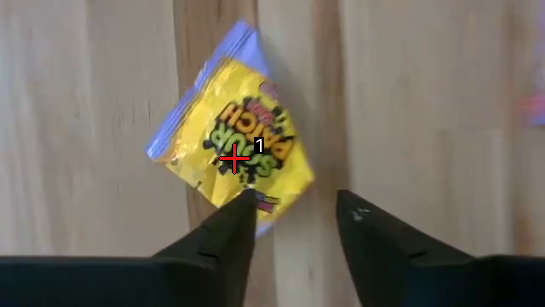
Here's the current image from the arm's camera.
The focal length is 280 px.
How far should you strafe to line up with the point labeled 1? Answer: 1.1 inches left.
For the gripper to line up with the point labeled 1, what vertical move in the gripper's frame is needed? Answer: 0.4 inches up.
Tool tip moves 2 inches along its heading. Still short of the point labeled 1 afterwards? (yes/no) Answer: No.
